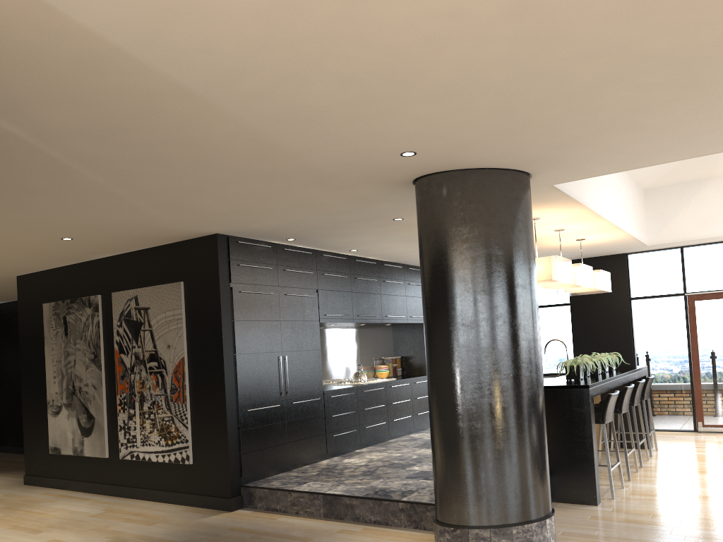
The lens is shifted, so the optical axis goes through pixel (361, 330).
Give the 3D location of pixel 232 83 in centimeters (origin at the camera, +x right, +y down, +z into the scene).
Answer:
(-58, -111, 281)

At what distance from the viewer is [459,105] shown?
323 centimetres

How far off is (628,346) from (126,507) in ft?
24.3

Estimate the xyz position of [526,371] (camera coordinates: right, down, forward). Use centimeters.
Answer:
(118, 29, 446)

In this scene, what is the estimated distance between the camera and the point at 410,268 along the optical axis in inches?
369

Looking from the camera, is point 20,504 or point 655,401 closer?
point 20,504

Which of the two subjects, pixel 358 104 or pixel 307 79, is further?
pixel 358 104

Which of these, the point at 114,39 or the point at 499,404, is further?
the point at 499,404

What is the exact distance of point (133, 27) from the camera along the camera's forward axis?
2285 mm

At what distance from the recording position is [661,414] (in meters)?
9.41

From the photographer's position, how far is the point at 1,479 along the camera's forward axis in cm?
861

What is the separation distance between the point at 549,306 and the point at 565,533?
601cm

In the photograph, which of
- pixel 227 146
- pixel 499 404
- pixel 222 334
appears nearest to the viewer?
pixel 227 146

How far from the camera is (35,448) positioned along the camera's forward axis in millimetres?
7982

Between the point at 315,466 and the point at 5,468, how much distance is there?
563 centimetres

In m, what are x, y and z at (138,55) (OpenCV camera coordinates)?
(-0.89, -1.10, 2.50)

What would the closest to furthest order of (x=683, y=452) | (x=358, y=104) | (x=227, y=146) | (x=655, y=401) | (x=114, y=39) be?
1. (x=114, y=39)
2. (x=358, y=104)
3. (x=227, y=146)
4. (x=683, y=452)
5. (x=655, y=401)

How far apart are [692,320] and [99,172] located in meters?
8.30

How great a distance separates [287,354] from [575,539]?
355 centimetres

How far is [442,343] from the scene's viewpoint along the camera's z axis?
445 centimetres

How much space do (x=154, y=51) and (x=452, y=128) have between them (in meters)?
1.72

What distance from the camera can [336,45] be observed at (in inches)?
99.0

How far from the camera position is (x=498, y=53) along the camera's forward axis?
2.67 m
